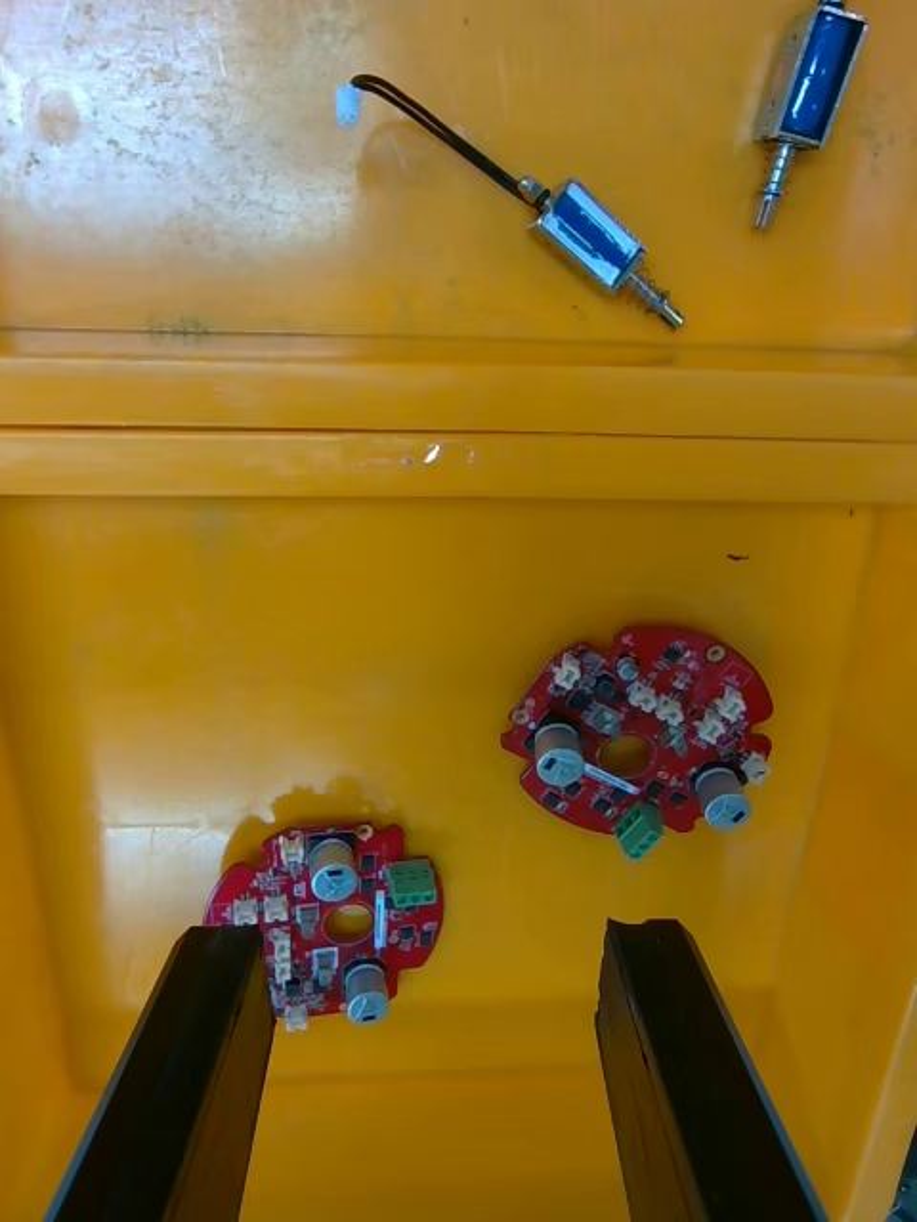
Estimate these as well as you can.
**Question:** To push the red circuit board at (696, 673) off the nearer of the photo's left and right edges, which side of it do I poke, left or right?
**Answer:** left

**Question:** Hit the red circuit board at (696, 673) sideways toward the farthest side edge of the frame. Which way is that, left or right?
**Answer:** left

